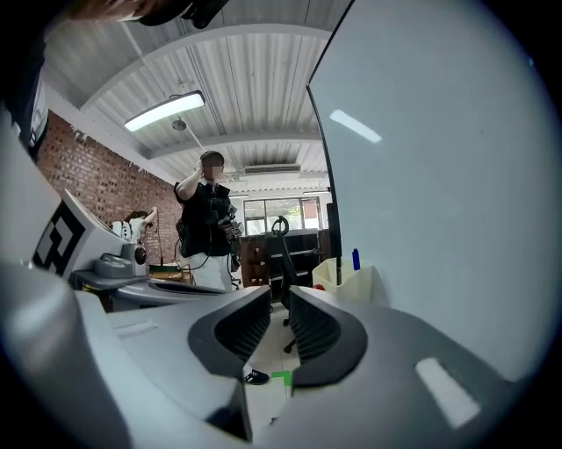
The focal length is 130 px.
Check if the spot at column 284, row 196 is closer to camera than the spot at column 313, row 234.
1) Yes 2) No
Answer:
2) No
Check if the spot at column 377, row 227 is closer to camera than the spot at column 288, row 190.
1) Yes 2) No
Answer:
1) Yes
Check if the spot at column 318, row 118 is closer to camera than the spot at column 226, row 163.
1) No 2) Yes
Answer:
2) Yes
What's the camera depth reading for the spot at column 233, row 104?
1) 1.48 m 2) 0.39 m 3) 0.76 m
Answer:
1) 1.48 m
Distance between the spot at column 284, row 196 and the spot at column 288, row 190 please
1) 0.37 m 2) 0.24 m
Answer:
2) 0.24 m
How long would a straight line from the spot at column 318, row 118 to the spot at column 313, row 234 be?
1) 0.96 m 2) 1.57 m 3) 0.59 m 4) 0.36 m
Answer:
2) 1.57 m
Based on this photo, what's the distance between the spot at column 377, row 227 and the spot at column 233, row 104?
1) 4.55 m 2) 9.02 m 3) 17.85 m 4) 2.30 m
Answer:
4) 2.30 m
